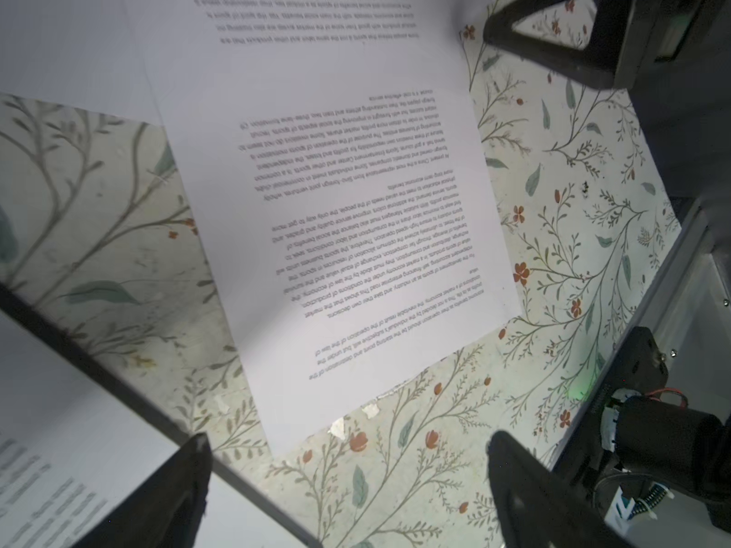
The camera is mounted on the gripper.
pixel <619, 424> vs pixel <104, 116> farther: pixel <619, 424>
pixel <574, 202> distance to camera (cm): 29.9
3D distance between pixel <291, 183> and pixel <619, 424> (cm): 33.4
